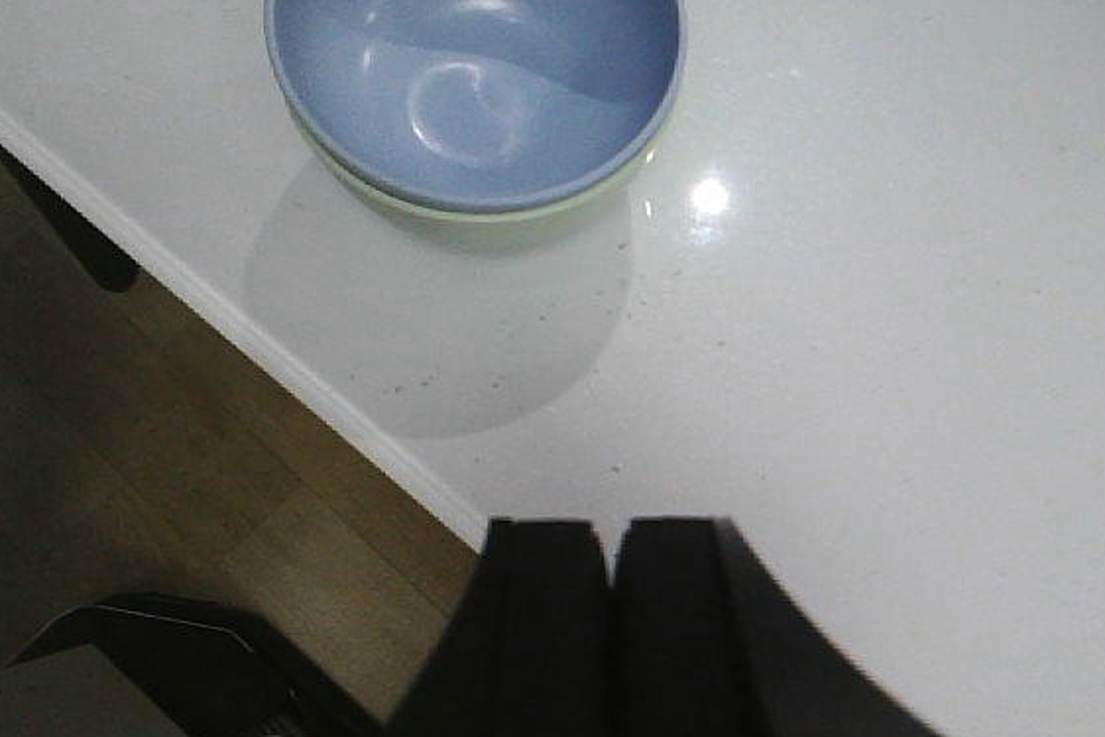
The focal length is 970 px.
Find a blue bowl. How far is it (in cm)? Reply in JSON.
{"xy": [474, 38], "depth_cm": 37.3}
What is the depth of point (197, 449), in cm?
107.3
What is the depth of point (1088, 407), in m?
0.351
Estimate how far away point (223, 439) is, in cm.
108.0
